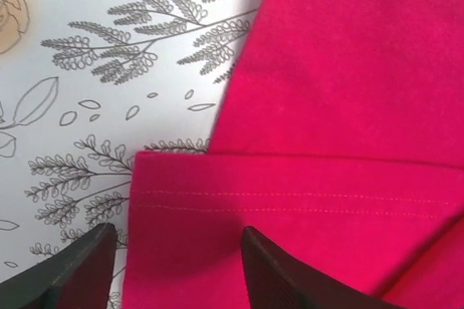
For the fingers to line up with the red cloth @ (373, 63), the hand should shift 7 cm to the right.
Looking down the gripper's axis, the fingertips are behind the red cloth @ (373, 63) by 4 cm.
